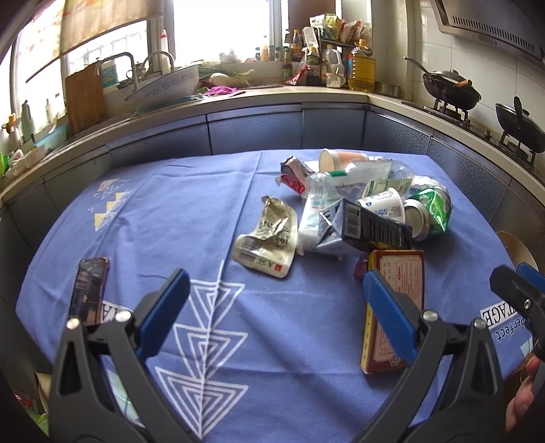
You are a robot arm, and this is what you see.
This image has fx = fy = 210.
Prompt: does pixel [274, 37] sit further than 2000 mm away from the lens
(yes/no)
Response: No.

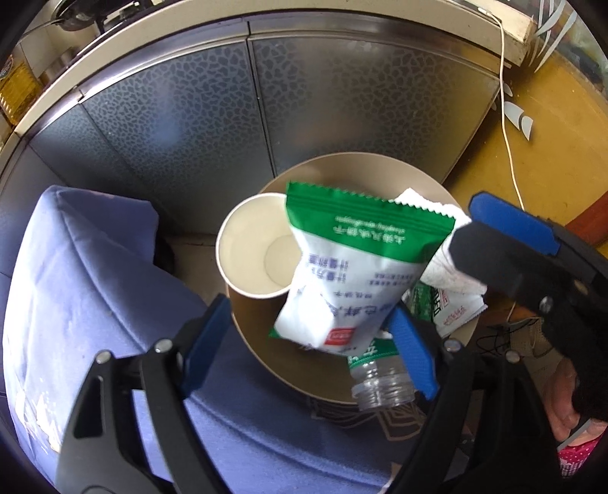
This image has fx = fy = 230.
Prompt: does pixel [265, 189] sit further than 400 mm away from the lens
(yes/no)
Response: No.

